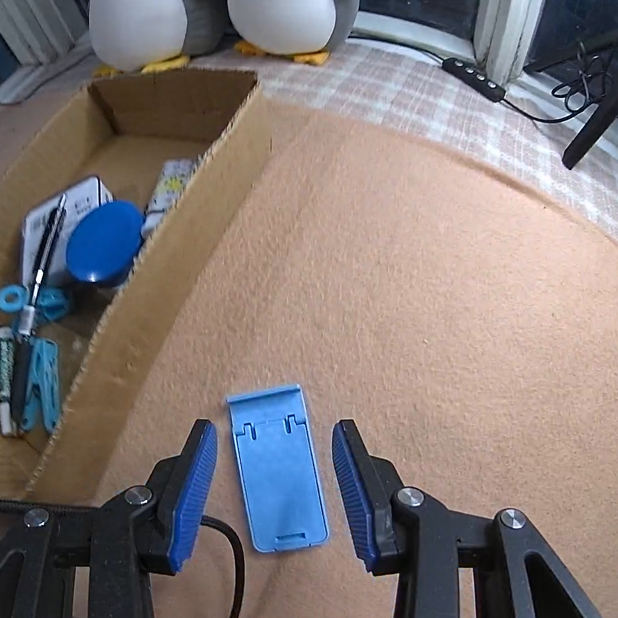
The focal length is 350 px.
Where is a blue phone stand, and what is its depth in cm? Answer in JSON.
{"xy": [277, 469], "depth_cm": 15.2}
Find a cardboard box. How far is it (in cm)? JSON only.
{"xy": [169, 261], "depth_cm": 15.3}
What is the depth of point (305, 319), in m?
0.178
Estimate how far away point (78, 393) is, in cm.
11.9
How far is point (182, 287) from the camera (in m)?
0.172
